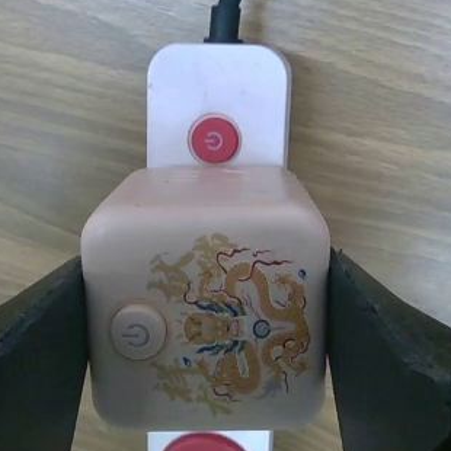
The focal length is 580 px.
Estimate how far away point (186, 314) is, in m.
0.117
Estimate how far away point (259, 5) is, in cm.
21.4
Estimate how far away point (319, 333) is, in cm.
12.0
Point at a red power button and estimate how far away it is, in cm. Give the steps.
Pixel: (216, 136)
Opposite edges: (191, 139), (239, 139)
Apparent size = 239 - 191 = 48 px
Real size ≈ 1.4 cm
Depth = focal length × real size / apparent size = 580 × 1.4 / 48 = 16.9 cm
